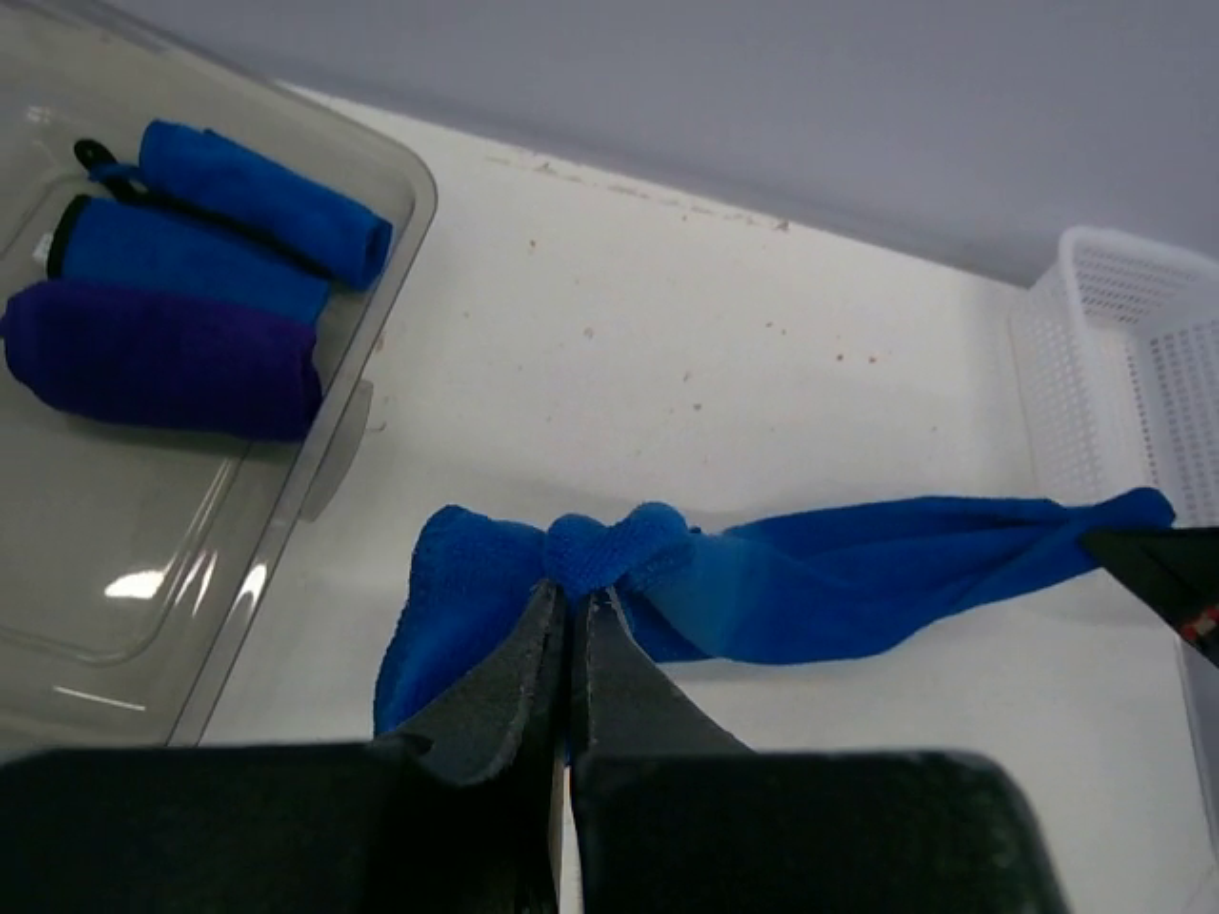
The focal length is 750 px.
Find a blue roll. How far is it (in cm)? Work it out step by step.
Position in the image: (269, 191)
Opposite edges: (249, 227), (281, 164)
Size in pixels = √((281 - 249)² + (227 - 164)²) = 71 px
True size ≈ 4.9 cm
Depth = focal length × true size / size in pixels = 750 × 4.9 / 71 = 51.8 cm
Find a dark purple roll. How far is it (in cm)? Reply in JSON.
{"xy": [162, 364], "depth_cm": 41.3}
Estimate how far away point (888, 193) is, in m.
0.682
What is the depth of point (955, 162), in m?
0.642
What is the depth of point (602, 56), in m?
0.542
